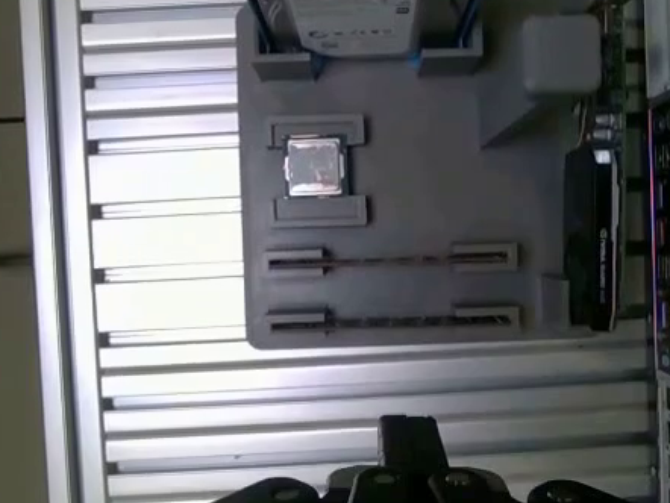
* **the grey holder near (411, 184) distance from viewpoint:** 35.7 cm
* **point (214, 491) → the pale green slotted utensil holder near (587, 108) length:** not visible
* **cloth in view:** N
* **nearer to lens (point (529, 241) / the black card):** the black card
